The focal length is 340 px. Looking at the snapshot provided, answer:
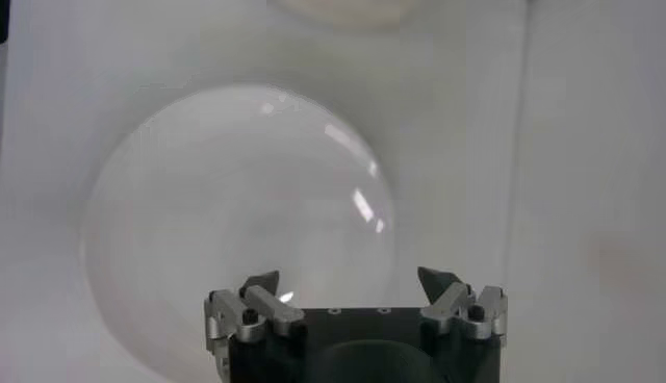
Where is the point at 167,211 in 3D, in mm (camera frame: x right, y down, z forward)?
(-169, 14, 341)

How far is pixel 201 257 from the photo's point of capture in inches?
14.03

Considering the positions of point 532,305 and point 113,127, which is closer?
point 113,127

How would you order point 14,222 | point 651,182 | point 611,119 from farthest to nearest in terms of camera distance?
point 611,119, point 651,182, point 14,222

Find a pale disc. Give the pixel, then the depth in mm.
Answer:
(209,209), 356 mm

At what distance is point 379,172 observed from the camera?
39.5 cm

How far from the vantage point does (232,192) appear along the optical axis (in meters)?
0.363

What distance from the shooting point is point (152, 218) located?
33.6cm

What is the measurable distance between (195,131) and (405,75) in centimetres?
26.0

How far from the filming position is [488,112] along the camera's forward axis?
476 millimetres

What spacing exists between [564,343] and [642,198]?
193 mm

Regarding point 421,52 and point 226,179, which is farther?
point 421,52

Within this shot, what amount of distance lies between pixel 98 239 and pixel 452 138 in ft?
1.372

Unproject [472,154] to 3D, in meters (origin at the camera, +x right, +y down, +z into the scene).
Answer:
(0.189, -0.060, 0.470)

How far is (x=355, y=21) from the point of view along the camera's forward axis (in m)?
0.403

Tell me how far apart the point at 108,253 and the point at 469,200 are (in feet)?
1.411

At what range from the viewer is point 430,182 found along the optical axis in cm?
45.0

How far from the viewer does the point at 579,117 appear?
1.384 feet
